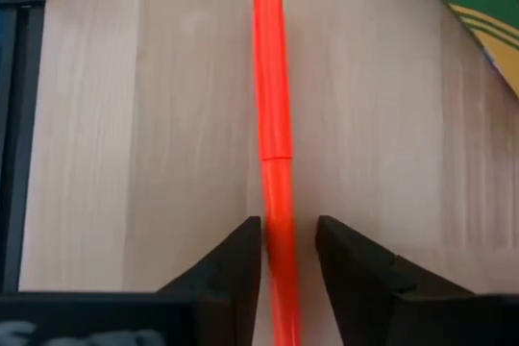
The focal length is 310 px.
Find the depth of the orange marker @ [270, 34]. 3.7 inches
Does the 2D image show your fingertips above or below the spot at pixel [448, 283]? above
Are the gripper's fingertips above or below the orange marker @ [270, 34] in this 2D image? below
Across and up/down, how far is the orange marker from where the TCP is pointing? 0.3 inches left, 2.5 inches up
